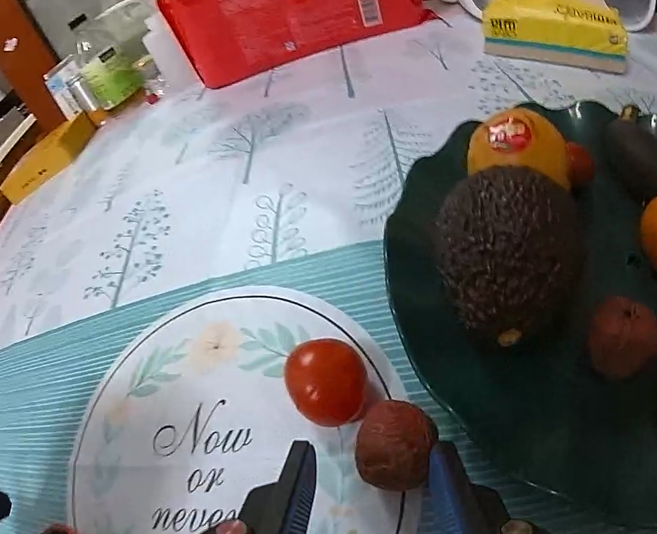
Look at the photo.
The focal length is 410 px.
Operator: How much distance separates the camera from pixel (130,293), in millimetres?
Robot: 263 millimetres
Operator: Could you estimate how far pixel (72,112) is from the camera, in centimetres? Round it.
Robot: 59 centimetres
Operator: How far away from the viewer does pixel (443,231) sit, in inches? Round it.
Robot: 6 inches
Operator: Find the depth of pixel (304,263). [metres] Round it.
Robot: 0.22 metres
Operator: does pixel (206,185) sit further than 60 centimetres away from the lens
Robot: no
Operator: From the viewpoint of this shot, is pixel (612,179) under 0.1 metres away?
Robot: no
